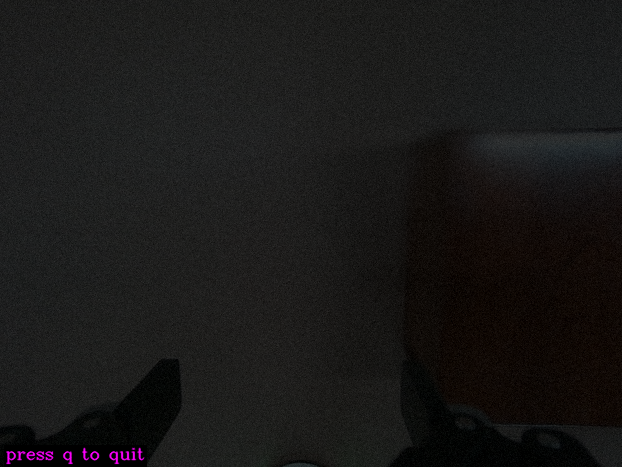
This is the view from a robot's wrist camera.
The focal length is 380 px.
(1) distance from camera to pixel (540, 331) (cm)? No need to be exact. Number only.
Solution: 42
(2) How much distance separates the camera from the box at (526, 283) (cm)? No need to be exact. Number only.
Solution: 41
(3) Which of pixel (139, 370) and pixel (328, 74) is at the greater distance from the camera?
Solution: pixel (139, 370)
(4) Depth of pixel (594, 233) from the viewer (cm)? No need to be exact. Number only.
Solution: 40
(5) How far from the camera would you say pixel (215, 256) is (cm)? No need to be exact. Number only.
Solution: 64
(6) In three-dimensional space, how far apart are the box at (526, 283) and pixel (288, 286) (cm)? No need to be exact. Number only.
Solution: 37
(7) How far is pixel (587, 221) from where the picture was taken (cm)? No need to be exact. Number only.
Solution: 40
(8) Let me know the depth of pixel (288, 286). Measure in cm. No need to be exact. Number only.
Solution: 65
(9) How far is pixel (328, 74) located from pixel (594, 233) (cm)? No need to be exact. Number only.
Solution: 42
